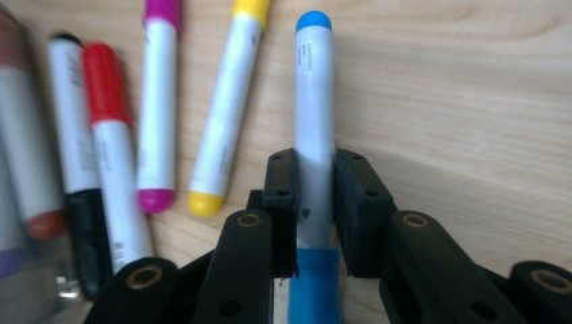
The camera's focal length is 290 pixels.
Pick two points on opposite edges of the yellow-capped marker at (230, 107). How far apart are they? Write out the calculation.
Physical size ≈ 1.5 cm
Endpoints: (211, 102), (242, 110)
Size in the image = √((242 - 211)² + (110 - 102)²) = 32 px
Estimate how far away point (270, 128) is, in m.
0.135
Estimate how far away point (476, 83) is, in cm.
12.3
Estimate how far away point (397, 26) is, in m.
0.135
